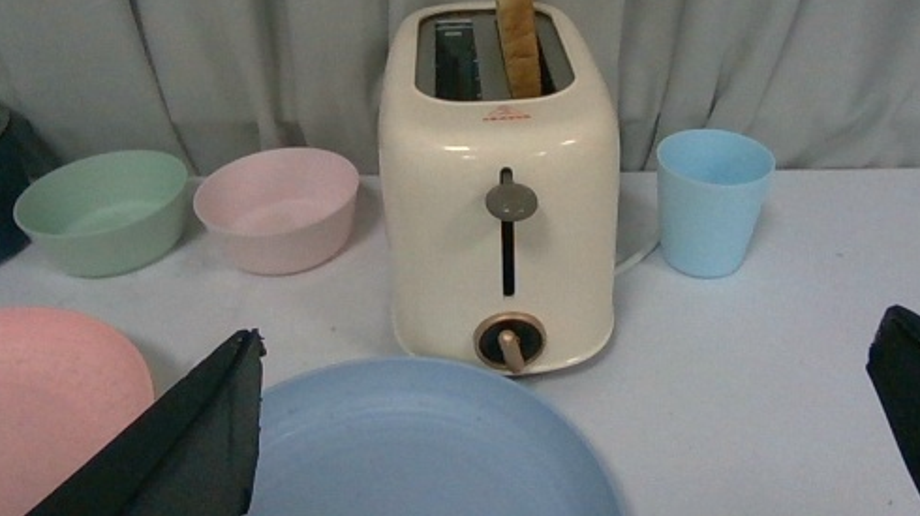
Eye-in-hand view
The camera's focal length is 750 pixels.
- Nudging the light blue cup near (697, 242) so it sits further from the image's vertical centre line means moving it which way, right or left?
[A] left
[B] right
- B
- Would cropping away the right half of the photo leave the light blue cup near (697, 242) in it?
[A] no
[B] yes
- A
